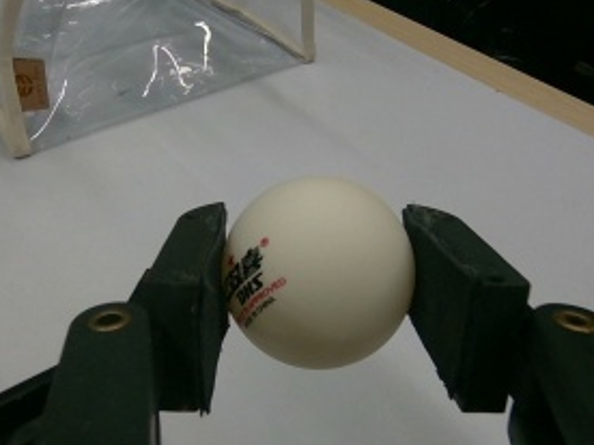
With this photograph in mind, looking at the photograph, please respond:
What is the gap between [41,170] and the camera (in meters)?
0.276

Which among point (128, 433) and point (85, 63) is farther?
point (85, 63)

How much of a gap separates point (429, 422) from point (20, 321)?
18.3 cm

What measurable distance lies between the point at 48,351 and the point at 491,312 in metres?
0.190

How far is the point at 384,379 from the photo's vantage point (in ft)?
0.674

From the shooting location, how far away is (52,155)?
0.286 m

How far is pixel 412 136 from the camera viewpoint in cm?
33.8

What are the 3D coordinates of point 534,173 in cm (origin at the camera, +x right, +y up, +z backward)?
(16.1, 3.4, -32.2)

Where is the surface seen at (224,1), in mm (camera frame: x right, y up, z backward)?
(-73, 224, -464)

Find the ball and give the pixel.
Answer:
(319, 274)

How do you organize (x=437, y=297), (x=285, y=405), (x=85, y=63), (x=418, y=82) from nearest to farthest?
(x=437, y=297), (x=285, y=405), (x=85, y=63), (x=418, y=82)

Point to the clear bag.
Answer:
(134, 33)

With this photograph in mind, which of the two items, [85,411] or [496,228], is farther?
[496,228]

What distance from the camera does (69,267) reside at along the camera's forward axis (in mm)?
229

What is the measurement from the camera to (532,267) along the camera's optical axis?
261mm

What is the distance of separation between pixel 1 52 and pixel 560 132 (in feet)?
1.257

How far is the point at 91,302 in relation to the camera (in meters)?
0.217

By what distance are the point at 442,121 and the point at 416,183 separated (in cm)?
8.2

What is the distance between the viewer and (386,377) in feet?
0.678
